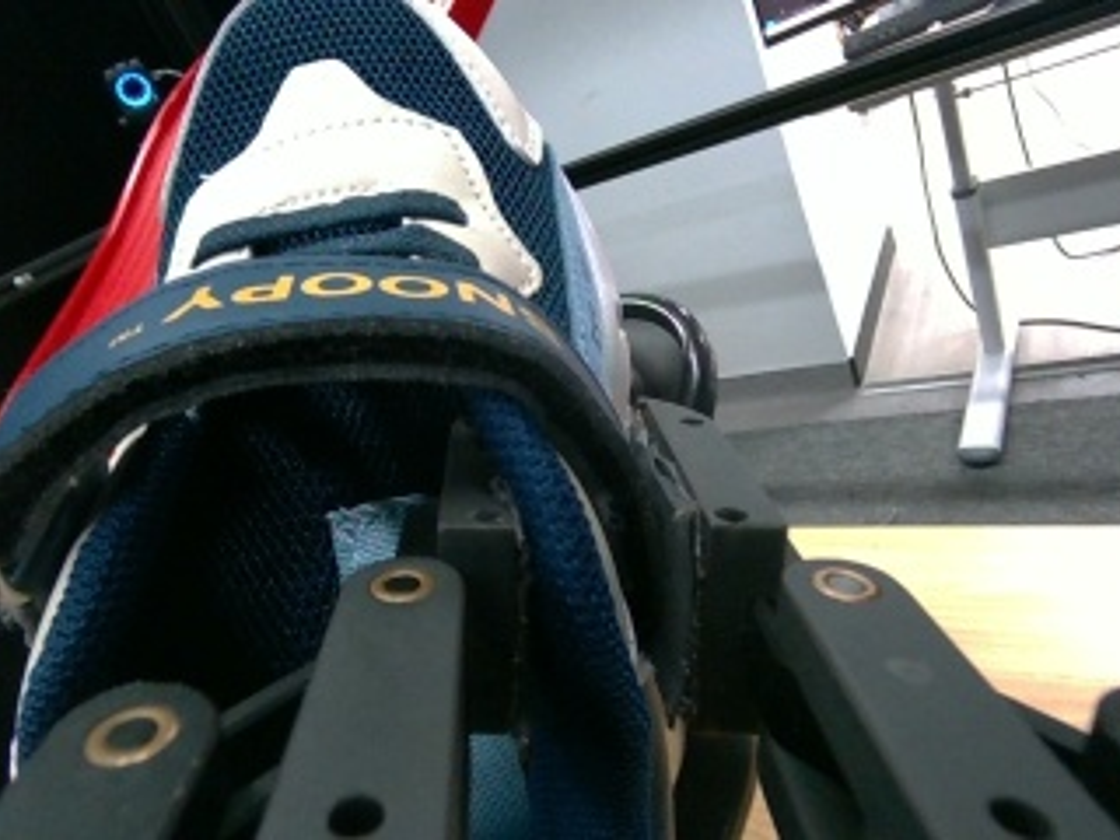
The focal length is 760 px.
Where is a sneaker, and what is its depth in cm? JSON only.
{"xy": [369, 166], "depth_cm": 10.1}
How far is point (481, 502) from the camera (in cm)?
7.9
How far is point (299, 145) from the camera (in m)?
0.104
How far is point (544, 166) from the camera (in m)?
0.120
